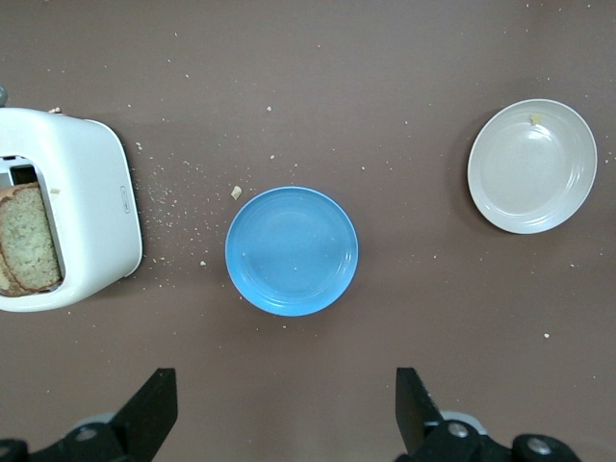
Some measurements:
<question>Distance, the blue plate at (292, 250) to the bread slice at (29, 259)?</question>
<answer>About 32.8 centimetres, straight-line.</answer>
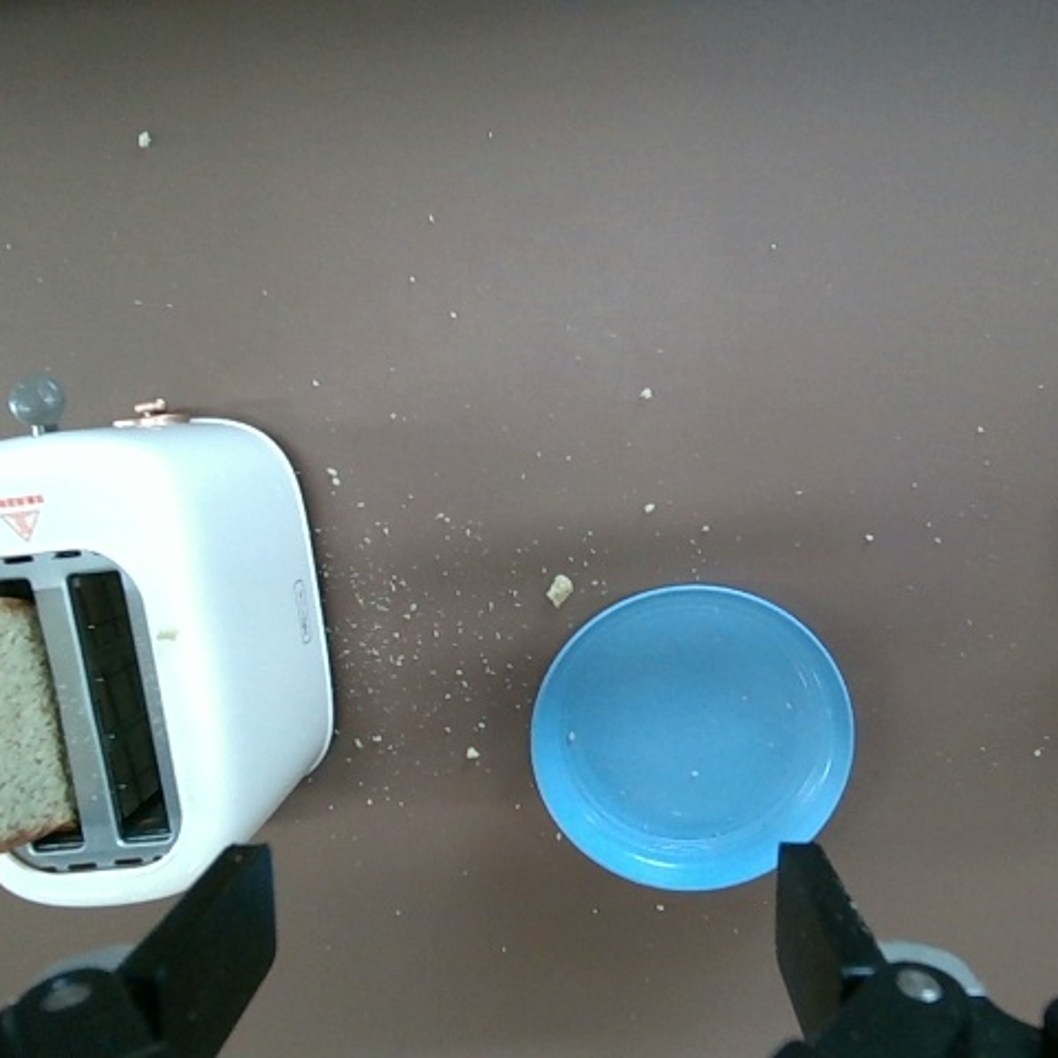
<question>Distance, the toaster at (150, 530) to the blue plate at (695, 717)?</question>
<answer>About 33.2 centimetres, straight-line.</answer>
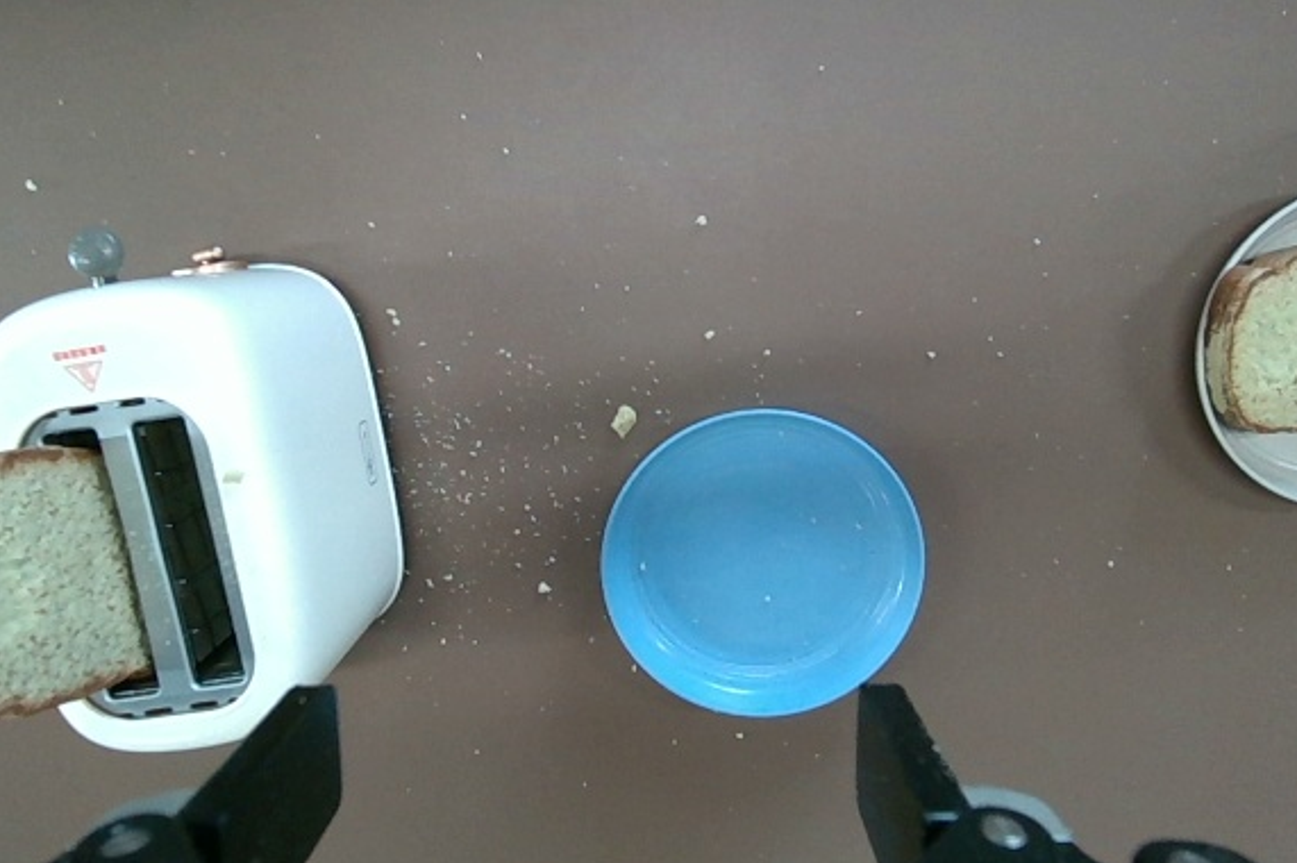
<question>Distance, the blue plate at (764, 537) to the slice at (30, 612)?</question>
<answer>About 38.0 centimetres, straight-line.</answer>
